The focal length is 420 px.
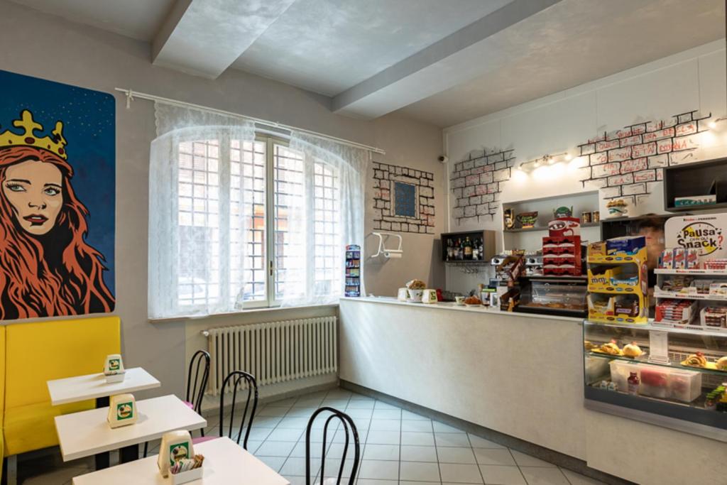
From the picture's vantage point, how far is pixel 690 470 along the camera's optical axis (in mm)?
2236

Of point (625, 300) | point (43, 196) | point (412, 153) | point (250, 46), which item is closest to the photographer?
point (625, 300)

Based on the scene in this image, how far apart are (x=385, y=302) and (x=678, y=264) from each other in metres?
2.39

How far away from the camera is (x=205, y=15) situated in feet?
9.62

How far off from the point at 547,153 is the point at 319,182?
274cm

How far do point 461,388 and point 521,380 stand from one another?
0.57m

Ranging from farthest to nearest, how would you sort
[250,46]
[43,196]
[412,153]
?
[412,153]
[250,46]
[43,196]

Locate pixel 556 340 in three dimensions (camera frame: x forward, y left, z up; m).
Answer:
(2.79, -1.29, -0.65)

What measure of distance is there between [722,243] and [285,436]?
326cm

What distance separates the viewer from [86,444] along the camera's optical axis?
1760mm

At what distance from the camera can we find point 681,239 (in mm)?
2496

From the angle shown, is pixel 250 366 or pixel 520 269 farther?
pixel 250 366

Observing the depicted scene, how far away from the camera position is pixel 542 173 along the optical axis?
503 centimetres

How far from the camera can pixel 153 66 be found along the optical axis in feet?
11.9

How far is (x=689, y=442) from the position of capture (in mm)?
2240

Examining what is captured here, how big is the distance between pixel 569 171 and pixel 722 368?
3068 millimetres

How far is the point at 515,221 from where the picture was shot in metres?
5.32

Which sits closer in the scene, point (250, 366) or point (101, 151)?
point (101, 151)

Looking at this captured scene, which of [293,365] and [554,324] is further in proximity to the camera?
[293,365]

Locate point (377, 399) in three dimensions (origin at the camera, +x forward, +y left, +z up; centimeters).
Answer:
(427, -14, -160)

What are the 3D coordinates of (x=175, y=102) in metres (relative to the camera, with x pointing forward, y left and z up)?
(3.67, 1.65, 1.23)

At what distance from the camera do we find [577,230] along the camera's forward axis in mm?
2885

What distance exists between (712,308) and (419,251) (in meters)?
3.61
